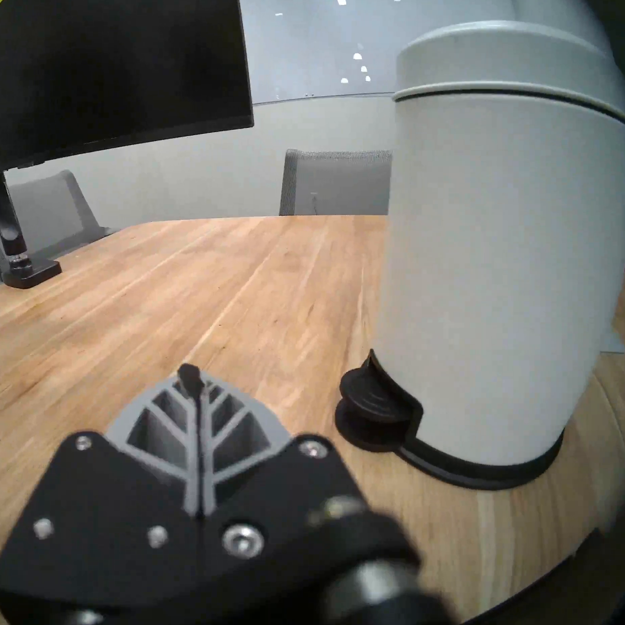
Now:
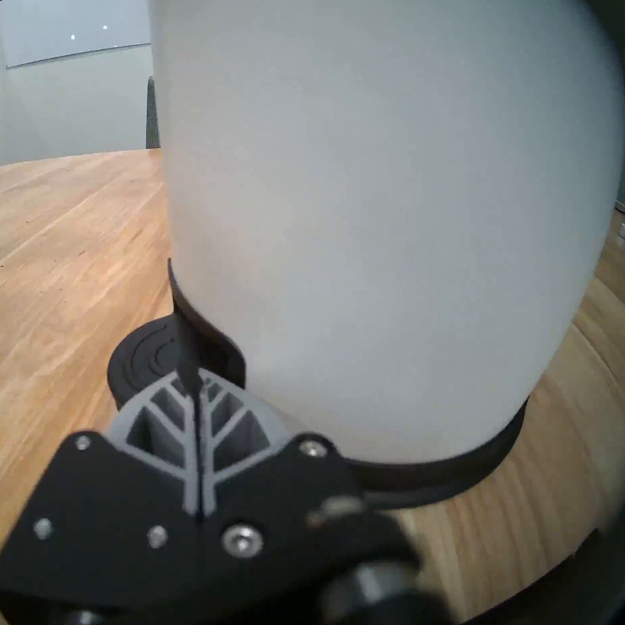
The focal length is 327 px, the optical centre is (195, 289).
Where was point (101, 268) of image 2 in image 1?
[295, 336]
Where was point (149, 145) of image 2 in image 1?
[282, 212]
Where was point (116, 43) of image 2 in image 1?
hidden
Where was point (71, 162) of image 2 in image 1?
[222, 225]
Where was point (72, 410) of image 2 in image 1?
[313, 428]
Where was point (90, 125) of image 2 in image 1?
[213, 174]
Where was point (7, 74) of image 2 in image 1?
hidden
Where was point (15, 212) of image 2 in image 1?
[203, 276]
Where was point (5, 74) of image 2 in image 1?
hidden
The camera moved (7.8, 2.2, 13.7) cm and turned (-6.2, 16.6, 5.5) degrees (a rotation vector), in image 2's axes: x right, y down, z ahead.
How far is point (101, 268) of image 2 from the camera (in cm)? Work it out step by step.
Same point in image 1: (295, 336)
Lens distortion: small
With the camera's turn undone = (295, 336) rotated by (6.2, -16.6, -5.5) degrees = (199, 294)
Parallax in x = 199 - 101 = 98 px
Pixels from centre = 199 - 195 = 4 px
Depth = (focal length * move right - pixels from centre * move ahead) / parallax = (327 * 7.8 - 4 * 13.7) / 98 = (2550.6 - 54.8) / 98 = 2495.8 / 98 = 25.5 cm
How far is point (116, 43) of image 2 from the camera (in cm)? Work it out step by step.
Same point in image 1: hidden, so can't triangulate
Estimated depth ≈ 217.6 cm
